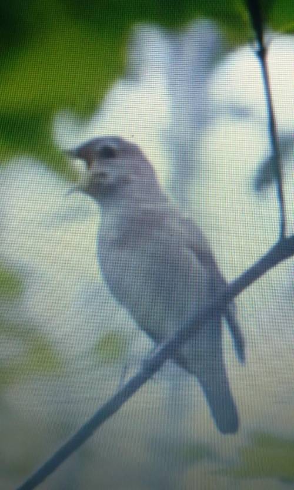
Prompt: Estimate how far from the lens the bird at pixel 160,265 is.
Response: 37.9 centimeters

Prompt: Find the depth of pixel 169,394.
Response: 38.2 centimeters

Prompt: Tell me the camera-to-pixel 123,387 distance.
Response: 38.4 centimeters

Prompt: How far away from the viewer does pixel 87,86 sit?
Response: 37.9 centimeters

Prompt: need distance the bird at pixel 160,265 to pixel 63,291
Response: 4.4 centimeters

